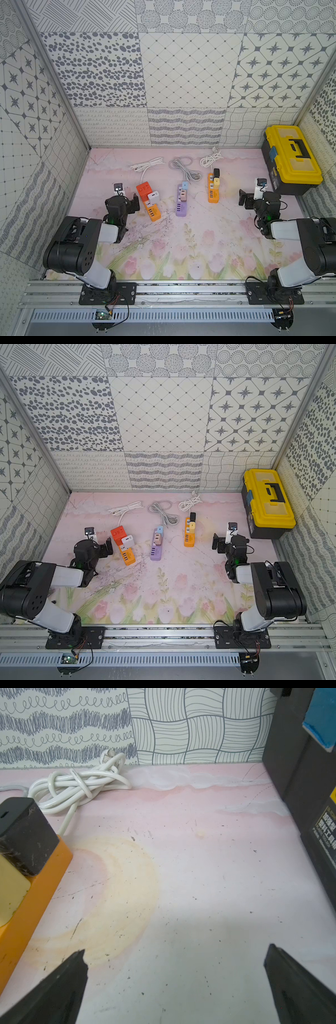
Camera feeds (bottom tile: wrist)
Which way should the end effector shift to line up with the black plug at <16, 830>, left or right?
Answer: left
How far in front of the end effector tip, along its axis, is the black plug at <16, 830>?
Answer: around 84 millimeters
